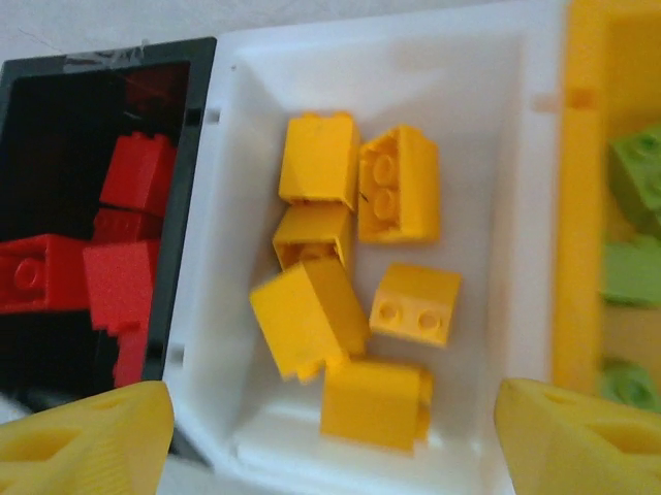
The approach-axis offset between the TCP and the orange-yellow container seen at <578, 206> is 4 cm.
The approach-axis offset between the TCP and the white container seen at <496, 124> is 11 cm.
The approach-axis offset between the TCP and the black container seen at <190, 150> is 9 cm.
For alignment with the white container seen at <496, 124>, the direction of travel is right.
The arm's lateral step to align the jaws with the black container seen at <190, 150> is 5 cm to the left.
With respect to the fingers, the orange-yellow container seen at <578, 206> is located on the right.
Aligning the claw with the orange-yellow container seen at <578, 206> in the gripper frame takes 7 cm to the right and 3 cm up.
